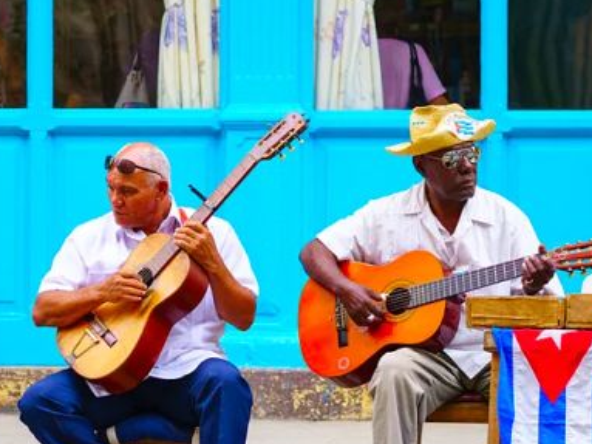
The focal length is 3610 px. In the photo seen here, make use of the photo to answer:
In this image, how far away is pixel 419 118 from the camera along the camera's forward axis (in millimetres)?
12998

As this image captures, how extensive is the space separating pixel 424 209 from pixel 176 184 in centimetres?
410

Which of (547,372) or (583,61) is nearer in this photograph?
(547,372)

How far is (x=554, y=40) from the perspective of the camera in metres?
17.3

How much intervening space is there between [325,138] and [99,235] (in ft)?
12.7

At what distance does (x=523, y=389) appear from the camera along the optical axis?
11718 millimetres

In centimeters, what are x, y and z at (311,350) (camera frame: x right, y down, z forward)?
(6, 46, 1298)

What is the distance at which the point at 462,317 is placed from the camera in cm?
1287

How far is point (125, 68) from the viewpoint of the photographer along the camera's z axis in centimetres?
1754

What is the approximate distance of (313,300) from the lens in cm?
1305

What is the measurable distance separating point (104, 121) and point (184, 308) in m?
4.39

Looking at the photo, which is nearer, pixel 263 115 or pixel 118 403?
pixel 118 403

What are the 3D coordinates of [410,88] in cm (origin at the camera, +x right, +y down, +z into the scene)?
(55, -64, 1735)

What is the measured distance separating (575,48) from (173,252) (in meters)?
4.91

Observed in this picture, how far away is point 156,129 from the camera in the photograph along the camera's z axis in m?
17.2

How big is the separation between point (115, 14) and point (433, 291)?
537cm

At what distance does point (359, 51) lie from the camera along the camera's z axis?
56.9 feet

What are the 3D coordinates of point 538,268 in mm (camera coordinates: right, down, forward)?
(812, 155, 12077)

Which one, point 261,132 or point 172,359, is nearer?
point 172,359

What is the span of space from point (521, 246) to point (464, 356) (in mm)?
543

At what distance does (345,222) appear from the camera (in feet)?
43.3
